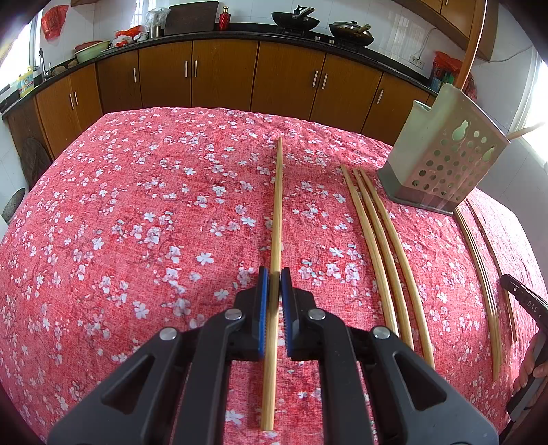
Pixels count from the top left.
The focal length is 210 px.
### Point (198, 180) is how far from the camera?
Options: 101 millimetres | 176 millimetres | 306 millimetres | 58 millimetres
176 millimetres

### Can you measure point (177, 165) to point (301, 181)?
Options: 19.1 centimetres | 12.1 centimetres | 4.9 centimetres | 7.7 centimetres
12.1 centimetres

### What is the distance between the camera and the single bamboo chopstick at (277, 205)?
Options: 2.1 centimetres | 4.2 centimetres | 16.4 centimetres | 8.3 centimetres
16.4 centimetres

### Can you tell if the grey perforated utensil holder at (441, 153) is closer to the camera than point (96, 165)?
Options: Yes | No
Yes

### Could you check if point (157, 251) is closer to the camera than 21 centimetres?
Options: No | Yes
Yes

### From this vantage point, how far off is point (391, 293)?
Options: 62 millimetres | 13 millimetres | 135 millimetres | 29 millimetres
135 millimetres

